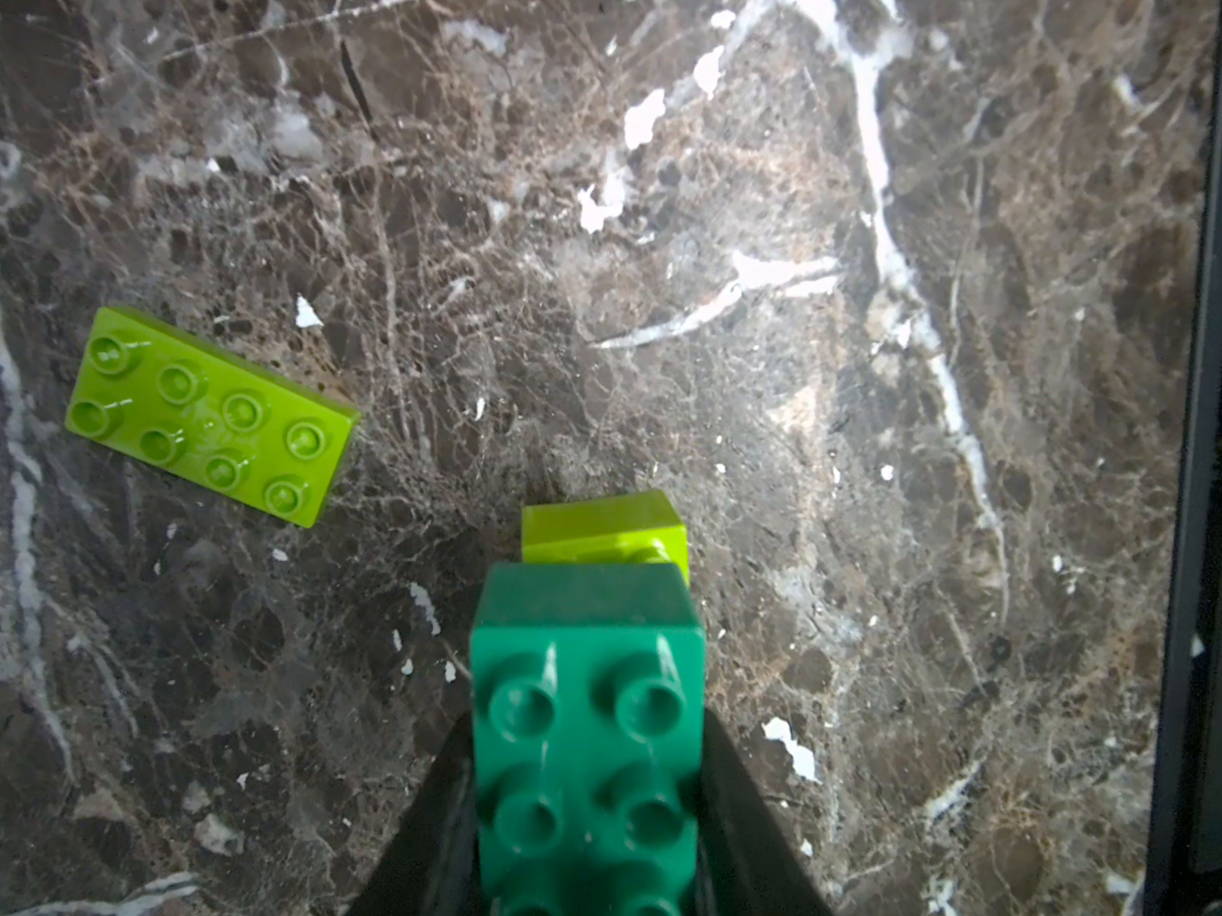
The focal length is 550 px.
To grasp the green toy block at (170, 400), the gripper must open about 0.033m.
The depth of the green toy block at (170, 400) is 0.133m.
